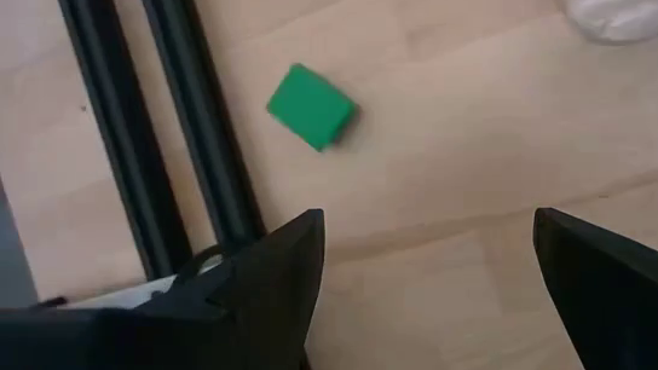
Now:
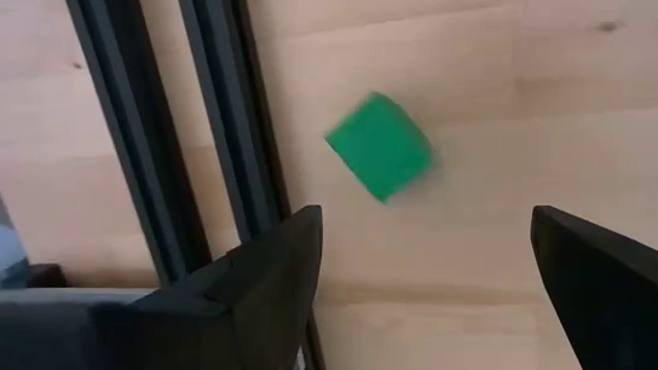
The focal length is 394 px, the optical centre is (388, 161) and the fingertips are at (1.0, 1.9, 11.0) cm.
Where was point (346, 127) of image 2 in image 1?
[278, 93]
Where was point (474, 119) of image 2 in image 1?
[382, 73]
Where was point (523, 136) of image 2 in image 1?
[421, 77]
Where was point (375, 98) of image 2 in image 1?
[298, 68]
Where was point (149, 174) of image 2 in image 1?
[137, 183]
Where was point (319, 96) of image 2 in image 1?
[261, 85]
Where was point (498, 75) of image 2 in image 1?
[389, 34]
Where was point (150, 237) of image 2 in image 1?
[139, 243]
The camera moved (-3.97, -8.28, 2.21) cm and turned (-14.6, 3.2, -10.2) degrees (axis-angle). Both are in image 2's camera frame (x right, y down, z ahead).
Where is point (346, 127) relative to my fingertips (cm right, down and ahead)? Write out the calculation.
In image 1: (278, 93)
Lens distortion: small
With the camera's turn undone = (278, 93) rotated by (14.6, -3.2, 10.2) degrees = (268, -43)
Shift in y = -43 - 127 = -170 px
Pixels from centre = -43 - 161 = -204 px
Depth = (focal length · move down - pixels from centre · move ahead) / shift = (394 · (-8.28) - (-204) · 2.21) / (-170) = (-3262.32 - (-450.84)) / (-170) = -2811.48 / (-170) = 16.5 cm
Right of the camera = (x - centre x) · depth / focal length = (346 - 388) · 16.5 / 394 = -1.8 cm
Down from the camera = (y - centre y) · depth / focal length = (127 - 161) · 16.5 / 394 = -1.4 cm
From the fingertips = (right, down, depth) - fingertips = (-1.8, -1.4, 16.5) - (1.0, 1.9, 11.0) = (-2.8, -3.3, 5.5) cm
Between the fingers? no
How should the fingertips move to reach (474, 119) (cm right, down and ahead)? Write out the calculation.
In image 1: (382, 73)
Lens distortion: small
With the camera's turn undone = (382, 73) rotated by (14.6, -3.2, 10.2) degrees = (385, -43)
Shift in y = -43 - 119 = -162 px
Pixels from centre = -43 - 161 = -204 px
Depth = (focal length · move down - pixels from centre · move ahead) / shift = (394 · (-8.28) - (-204) · 2.21) / (-162) = (-3262.32 - (-450.84)) / (-162) = -2811.48 / (-162) = 17.4 cm
Right of the camera = (x - centre x) · depth / focal length = (474 - 388) · 17.4 / 394 = 3.8 cm
Down from the camera = (y - centre y) · depth / focal length = (119 - 161) · 17.4 / 394 = -1.9 cm
From the fingertips = (right, down, depth) - fingertips = (3.8, -1.9, 17.4) - (1.0, 1.9, 11.0) = (2.8, -3.8, 6.4) cm
Between the fingers? no
